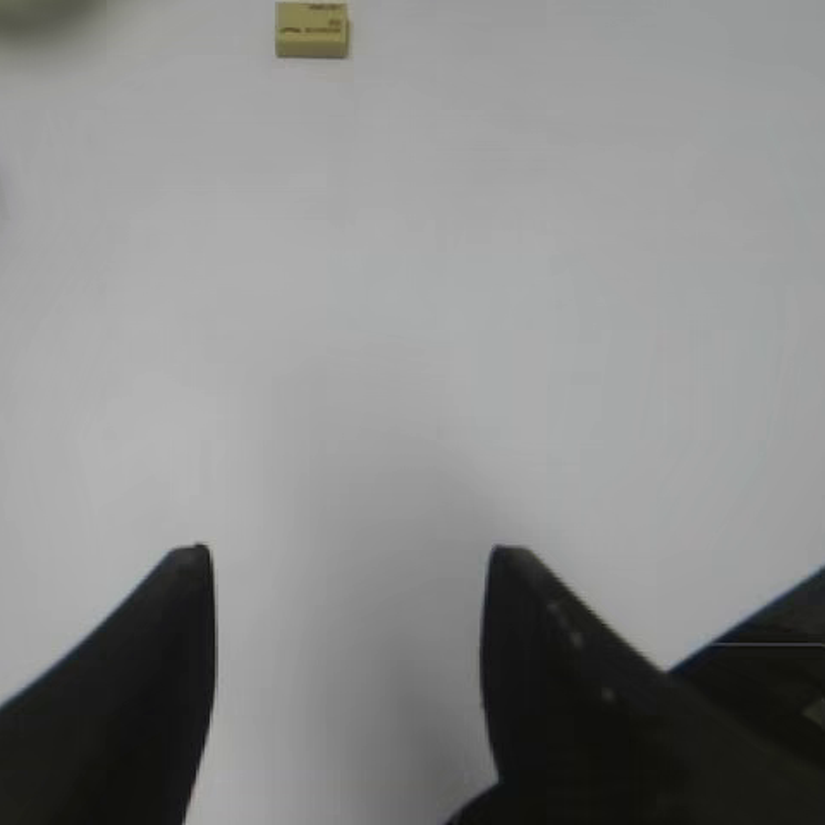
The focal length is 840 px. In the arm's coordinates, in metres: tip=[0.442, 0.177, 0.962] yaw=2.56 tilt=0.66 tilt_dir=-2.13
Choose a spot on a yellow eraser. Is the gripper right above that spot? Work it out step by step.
Yellow eraser: pixel (313, 30)
Where the gripper would land: (343, 622)
Gap right in the image ≈ -0.015 m
Gap up in the image ≈ 0.250 m
Image right, in the arm's axes = (cos(yaw), sin(yaw)) = (cos(2.56), sin(2.56)) = (-0.836, 0.549)
Image up, in the arm's axes = (-sin(yaw), cos(yaw)) = (-0.549, -0.836)
Move = gap right × image right + gap up × image up = -0.015 × (-0.836, 0.549) + 0.250 × (-0.549, -0.836) = (-0.125, -0.217) m
Target = tip + move = (0.442, 0.177) + (-0.125, -0.217) = (0.317, -0.040) m
Length of the move = √((-0.125)² + (-0.217)²) = 0.250 m
Lined up (within 0.02 m)? 0.250 ≥ 0.02, so no
